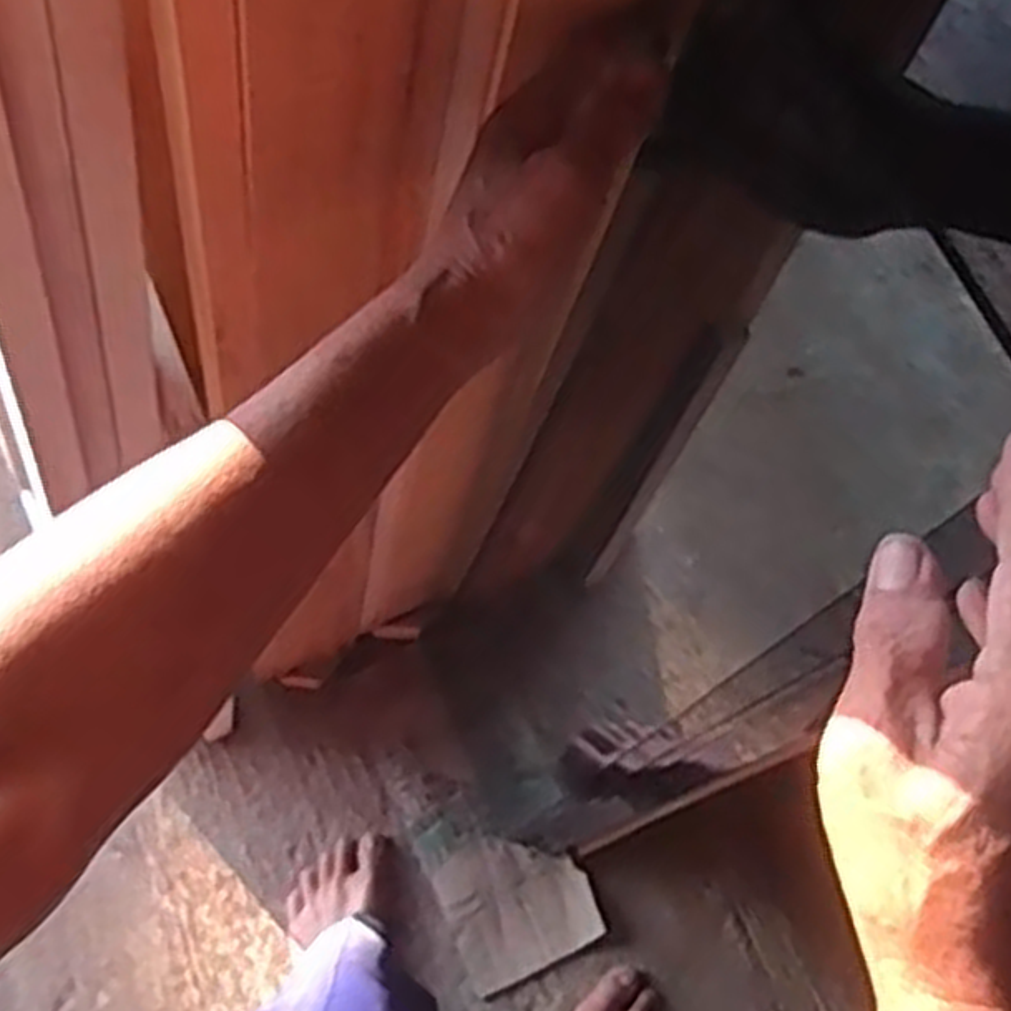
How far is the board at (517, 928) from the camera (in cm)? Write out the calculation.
Opposite edges: (473, 835), (542, 973)
Actual size ~ 16.4 cm
Size in the image = sqrt((542 - 473)**2 + (973 - 835)**2) = 154 px
Focal length ~ 1210 px
Depth = focal length * actual size / size in the image = 1210 * 16.4 / 154 = 128.9 cm
